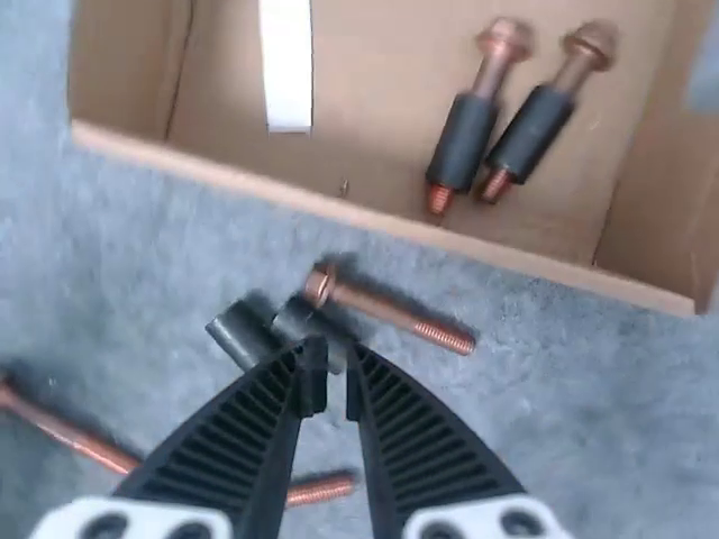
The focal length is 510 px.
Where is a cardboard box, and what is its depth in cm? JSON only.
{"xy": [615, 218], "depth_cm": 20.5}
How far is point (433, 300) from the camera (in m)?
0.214
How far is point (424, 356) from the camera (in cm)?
21.7
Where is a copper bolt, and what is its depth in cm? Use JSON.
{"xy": [322, 286], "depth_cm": 19.5}
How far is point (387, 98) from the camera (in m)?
0.202
